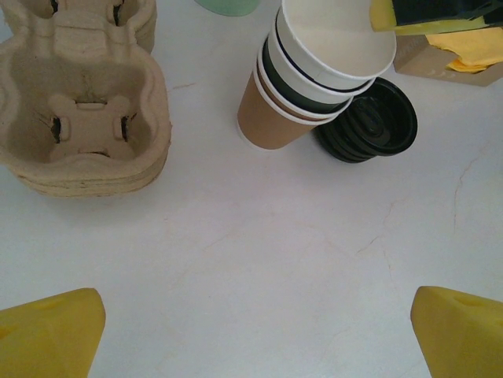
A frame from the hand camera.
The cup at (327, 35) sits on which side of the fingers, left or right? Right
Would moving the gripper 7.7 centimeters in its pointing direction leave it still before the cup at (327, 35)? Yes
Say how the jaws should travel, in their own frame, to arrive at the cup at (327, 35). 4.9 centimeters right; 7.5 centimeters up; 16.8 centimeters forward
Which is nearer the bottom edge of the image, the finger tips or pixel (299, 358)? Pixel (299, 358)
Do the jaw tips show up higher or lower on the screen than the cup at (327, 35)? Lower
